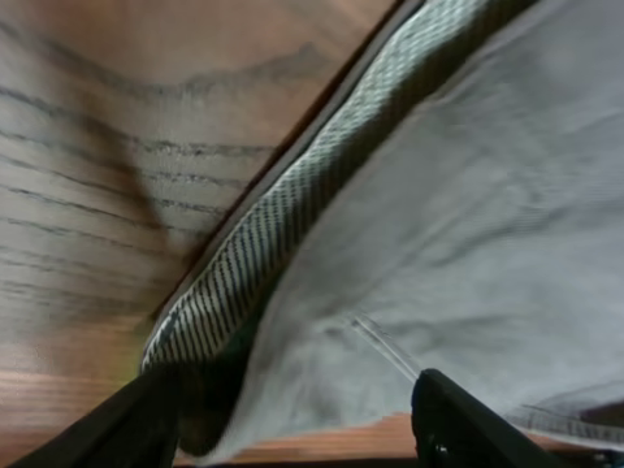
Question: Gripper aimed at the grey cloth located at column 502, row 264, within 1 inch?
Answer: nope

Question: In gripper-forward terms, how far away is the grey cloth located at column 502, row 264 from the tips? Measure in inches. Tell me briefly.
Answer: About 1.3 inches, forward only.

